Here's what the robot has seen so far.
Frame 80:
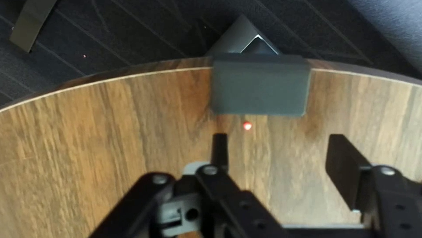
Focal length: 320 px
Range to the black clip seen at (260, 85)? The camera is 0.166m from the black clip seen at (260, 85).
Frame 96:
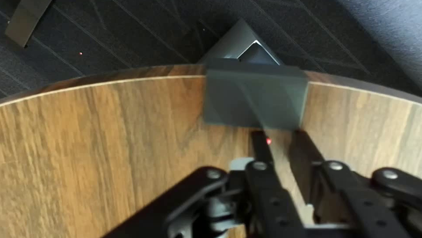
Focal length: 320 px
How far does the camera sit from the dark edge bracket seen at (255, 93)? It's 0.158m away.
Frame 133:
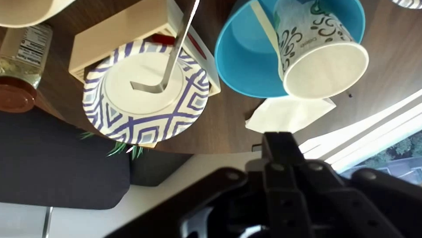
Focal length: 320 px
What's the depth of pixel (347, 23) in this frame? Close to 0.371m.
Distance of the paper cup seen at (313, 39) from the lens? I'd estimate 0.314m.
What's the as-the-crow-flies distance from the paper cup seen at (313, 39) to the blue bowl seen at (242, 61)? They're about 0.137m apart.
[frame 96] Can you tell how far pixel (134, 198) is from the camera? Maybe 0.186m.
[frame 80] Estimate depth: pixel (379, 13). The camera is 0.871m from pixel (379, 13).
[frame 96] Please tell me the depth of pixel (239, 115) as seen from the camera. 0.162m or so.
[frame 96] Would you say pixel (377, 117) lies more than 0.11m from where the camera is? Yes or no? Yes.
